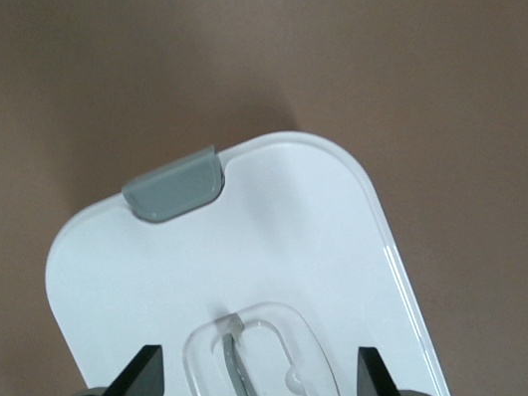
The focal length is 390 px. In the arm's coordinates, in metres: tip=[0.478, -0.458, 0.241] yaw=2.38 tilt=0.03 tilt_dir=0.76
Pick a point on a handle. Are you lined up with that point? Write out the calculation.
Handle: pixel (245, 389)
Going straight down, the gripper lands at: (269, 301)
Error right in the image ≈ -0.018 m
Error up in the image ≈ -0.064 m
Image right, in the arm's axes = (cos(yaw), sin(yaw)) = (cos(2.38), sin(2.38)) = (-0.724, 0.690)
Image up, in the arm's axes = (-sin(yaw), cos(yaw)) = (-0.690, -0.724)
Move = error right × image right + error up × image up = -0.018 × (-0.724, 0.690) + (-0.064) × (-0.690, -0.724) = (0.057, 0.034) m
New position = tip + move = (0.478, -0.458) + (0.057, 0.034) = (0.535, -0.424) m
Distance to move = √(0.057² + 0.034²) = 0.066 m
Lined up (within 0.02 m)? 0.066 ≥ 0.02, so no
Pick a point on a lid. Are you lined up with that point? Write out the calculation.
Lid: pixel (291, 233)
Going straight down, the gripper lands at: (269, 301)
Error right in the image ≈ 0.015 m
Error up in the image ≈ 0.046 m
Image right, in the arm's axes = (cos(yaw), sin(yaw)) = (cos(2.38), sin(2.38)) = (-0.724, 0.690)
Image up, in the arm's axes = (-sin(yaw), cos(yaw)) = (-0.690, -0.724)
Move = error right × image right + error up × image up = 0.015 × (-0.724, 0.690) + 0.046 × (-0.690, -0.724) = (-0.043, -0.023) m
New position = tip + move = (0.478, -0.458) + (-0.043, -0.023) = (0.435, -0.481) m
Distance to move = √((-0.043)² + (-0.023)²) = 0.049 m
Lined up (within 0.02 m)? 0.049 ≥ 0.02, so no
